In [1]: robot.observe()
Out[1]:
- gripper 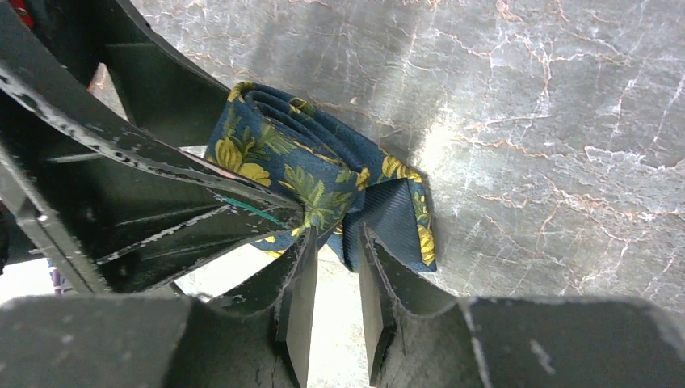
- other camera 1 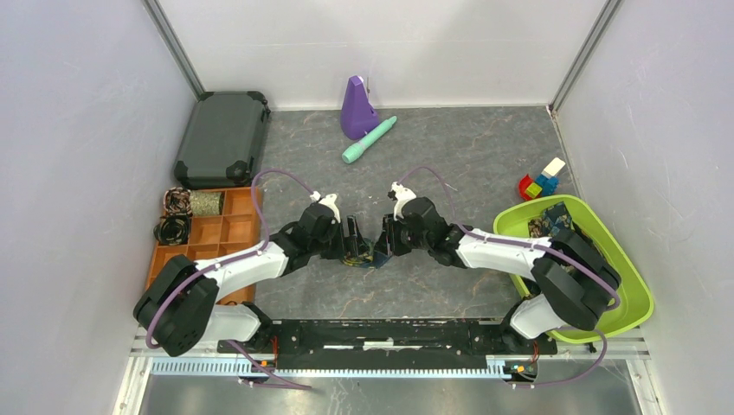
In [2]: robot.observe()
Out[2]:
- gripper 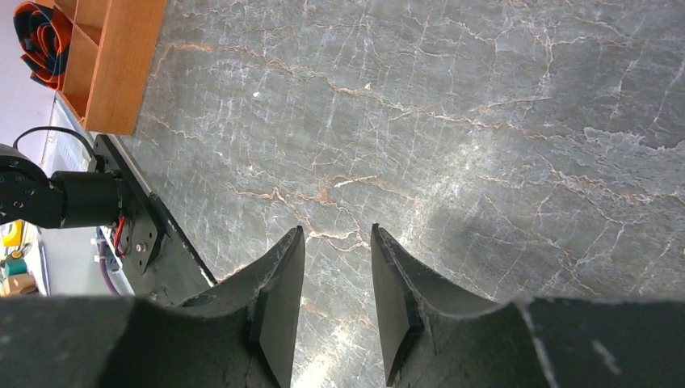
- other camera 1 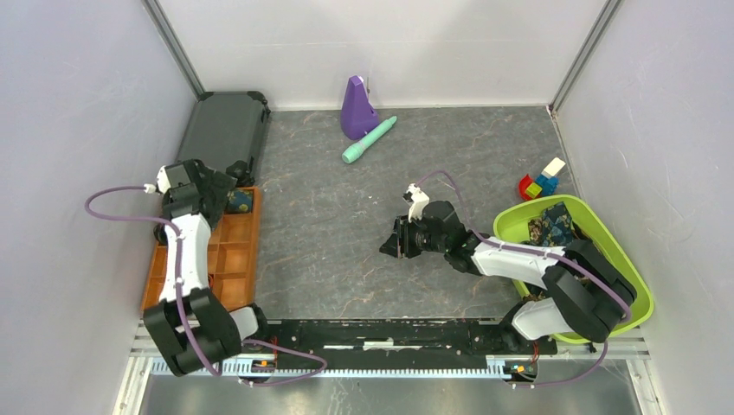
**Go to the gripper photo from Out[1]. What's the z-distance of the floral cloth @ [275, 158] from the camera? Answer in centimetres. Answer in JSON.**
{"value_cm": 15.5}

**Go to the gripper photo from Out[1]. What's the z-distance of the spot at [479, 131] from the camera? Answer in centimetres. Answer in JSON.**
{"value_cm": 17.1}

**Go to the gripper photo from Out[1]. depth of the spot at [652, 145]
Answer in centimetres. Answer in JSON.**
{"value_cm": 13.9}

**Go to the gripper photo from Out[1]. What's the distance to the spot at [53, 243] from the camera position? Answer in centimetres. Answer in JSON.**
{"value_cm": 10.5}

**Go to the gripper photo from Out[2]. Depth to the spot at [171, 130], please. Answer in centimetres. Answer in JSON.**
{"value_cm": 35.8}

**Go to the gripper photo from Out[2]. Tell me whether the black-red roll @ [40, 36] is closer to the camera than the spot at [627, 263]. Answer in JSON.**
{"value": false}

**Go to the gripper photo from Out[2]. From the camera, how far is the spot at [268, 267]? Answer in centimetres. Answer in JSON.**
{"value_cm": 9.9}

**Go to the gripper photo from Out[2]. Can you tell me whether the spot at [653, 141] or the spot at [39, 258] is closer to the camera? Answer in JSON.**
{"value": "spot at [653, 141]"}

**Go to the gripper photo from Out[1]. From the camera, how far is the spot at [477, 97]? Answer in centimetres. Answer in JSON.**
{"value_cm": 17.0}

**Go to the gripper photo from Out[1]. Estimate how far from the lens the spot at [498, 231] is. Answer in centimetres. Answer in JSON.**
{"value_cm": 17.1}

